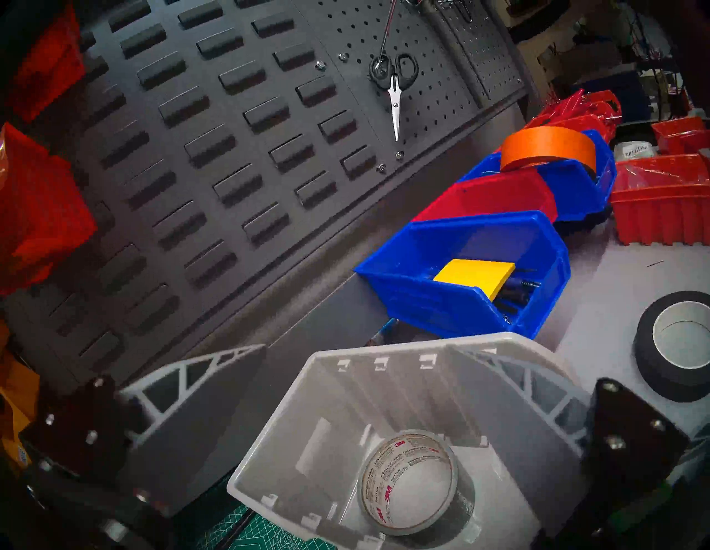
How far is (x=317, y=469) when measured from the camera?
0.239 metres

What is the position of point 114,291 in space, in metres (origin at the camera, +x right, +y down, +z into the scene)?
(-0.237, 0.015, 0.232)

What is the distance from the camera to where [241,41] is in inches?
10.29

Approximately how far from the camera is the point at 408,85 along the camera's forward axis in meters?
0.330

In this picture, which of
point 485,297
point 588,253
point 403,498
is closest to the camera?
point 485,297

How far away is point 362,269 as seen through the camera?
0.316 m

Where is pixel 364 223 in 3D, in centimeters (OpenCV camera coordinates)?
(1.5, -7.3, 36.9)

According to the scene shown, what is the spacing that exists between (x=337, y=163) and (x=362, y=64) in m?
0.150

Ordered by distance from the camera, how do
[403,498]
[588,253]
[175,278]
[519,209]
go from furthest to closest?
1. [588,253]
2. [519,209]
3. [175,278]
4. [403,498]

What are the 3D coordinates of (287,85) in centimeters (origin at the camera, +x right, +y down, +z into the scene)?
(-7.9, -22.6, 29.3)

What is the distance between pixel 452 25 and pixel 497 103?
0.172 meters

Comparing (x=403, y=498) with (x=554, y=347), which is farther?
(x=554, y=347)

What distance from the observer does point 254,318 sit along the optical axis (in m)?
0.307

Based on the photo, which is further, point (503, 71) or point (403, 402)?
point (503, 71)

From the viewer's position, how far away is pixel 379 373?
0.233 meters

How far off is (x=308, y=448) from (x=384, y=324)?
168 mm

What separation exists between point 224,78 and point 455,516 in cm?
46.0

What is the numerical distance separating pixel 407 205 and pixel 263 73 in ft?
0.849

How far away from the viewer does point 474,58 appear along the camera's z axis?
433 mm

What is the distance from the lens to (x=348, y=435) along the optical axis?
0.272 metres

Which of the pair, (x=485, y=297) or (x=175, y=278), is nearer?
(x=485, y=297)

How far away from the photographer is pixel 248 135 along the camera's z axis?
279 mm

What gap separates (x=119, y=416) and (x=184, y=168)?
0.275m
